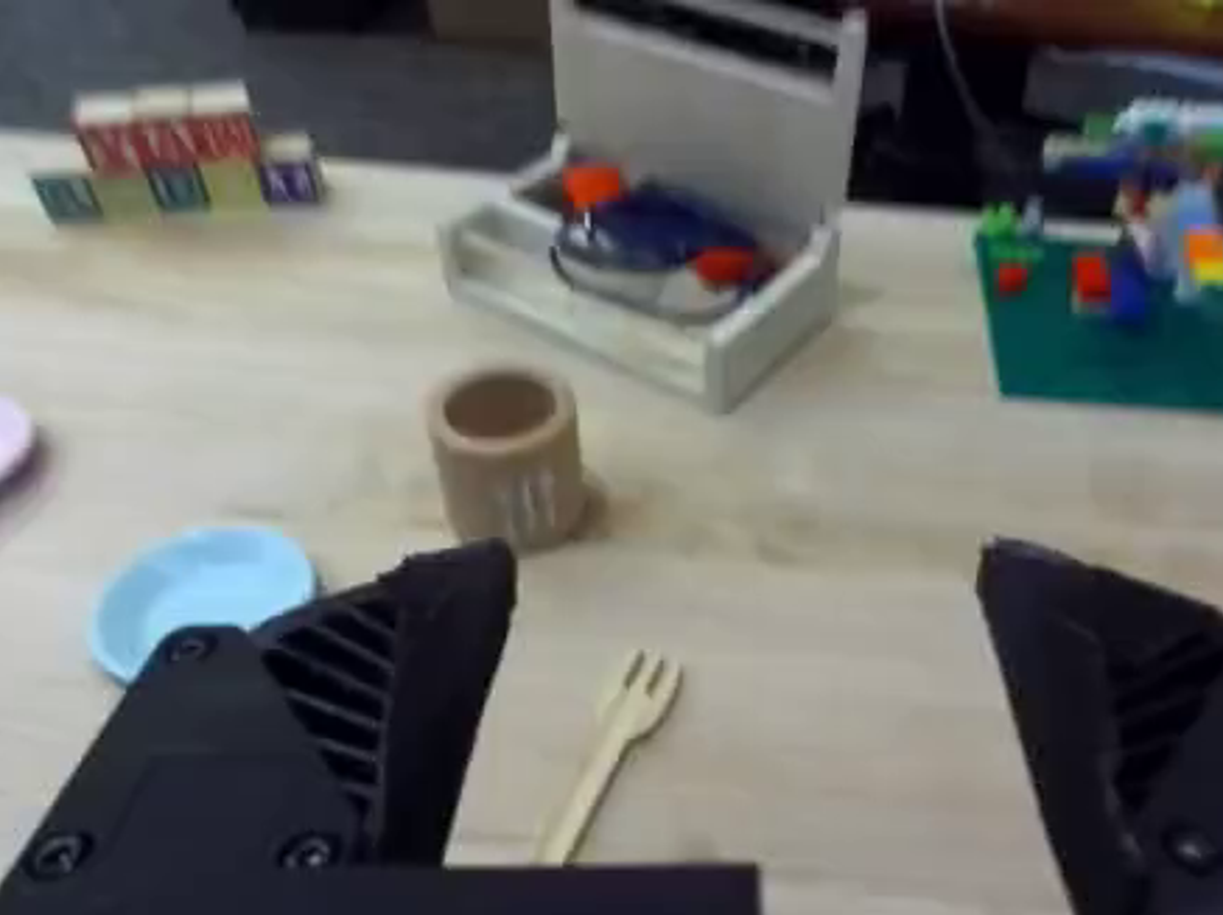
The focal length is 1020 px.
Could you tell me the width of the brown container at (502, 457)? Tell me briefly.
Measured across, the brown container at (502, 457) comes to 5.7cm.
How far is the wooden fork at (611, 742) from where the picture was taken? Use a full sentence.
Along the camera's viewing axis, the wooden fork at (611, 742) is 36.3cm out.
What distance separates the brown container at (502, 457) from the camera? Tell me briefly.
The camera depth at the brown container at (502, 457) is 39.3cm.
